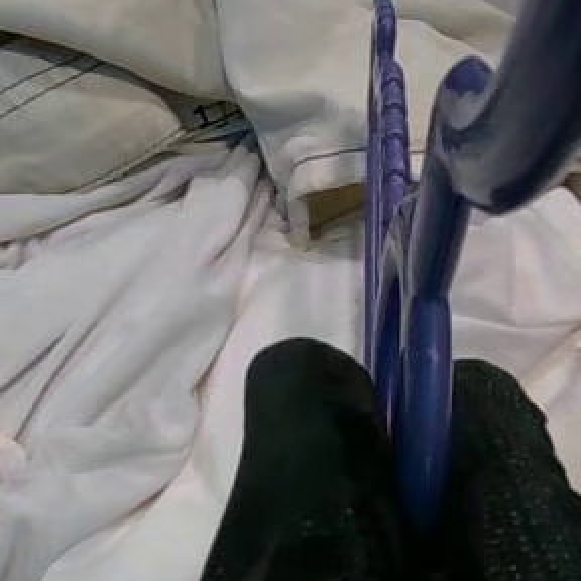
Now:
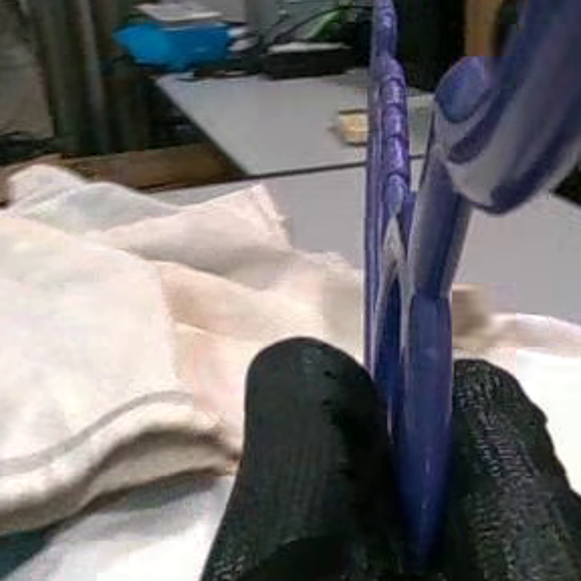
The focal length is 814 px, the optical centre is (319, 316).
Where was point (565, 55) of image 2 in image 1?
on the gripper
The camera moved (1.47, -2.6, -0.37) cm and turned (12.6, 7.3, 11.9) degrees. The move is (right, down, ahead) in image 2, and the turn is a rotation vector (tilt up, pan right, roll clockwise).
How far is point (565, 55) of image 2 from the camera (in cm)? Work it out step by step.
In image 1: it moves with the camera, so can't triangulate
Depth by eye ≈ 4.8 cm
